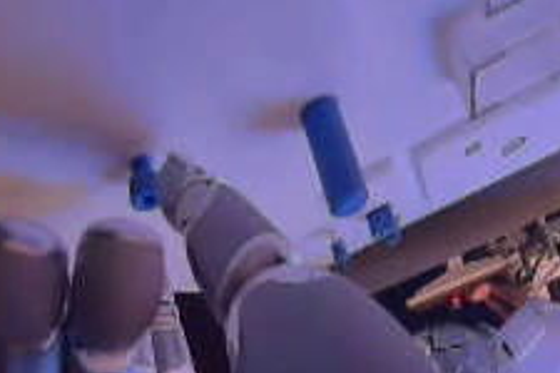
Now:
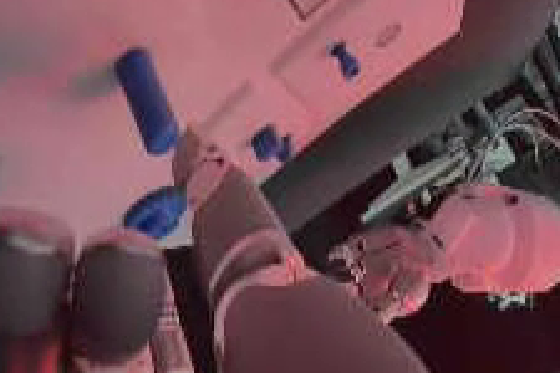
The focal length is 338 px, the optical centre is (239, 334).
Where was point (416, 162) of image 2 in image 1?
[469, 259]
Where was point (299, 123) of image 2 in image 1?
[412, 206]
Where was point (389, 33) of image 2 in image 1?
[515, 143]
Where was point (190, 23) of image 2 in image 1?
[374, 87]
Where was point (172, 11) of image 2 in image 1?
[367, 69]
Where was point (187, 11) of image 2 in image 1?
[378, 74]
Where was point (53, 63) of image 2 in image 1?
[243, 74]
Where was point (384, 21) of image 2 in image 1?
[518, 132]
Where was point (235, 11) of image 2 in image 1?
[413, 89]
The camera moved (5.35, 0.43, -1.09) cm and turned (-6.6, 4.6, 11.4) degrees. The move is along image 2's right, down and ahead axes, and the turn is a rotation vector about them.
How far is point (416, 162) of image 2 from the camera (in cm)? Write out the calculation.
In image 1: (469, 259)
Lens distortion: too large to triangulate
Estimated depth ≈ 145.9 cm
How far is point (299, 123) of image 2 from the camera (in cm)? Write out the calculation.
In image 1: (412, 206)
Lens distortion: too large to triangulate
Estimated depth ≈ 28.3 cm
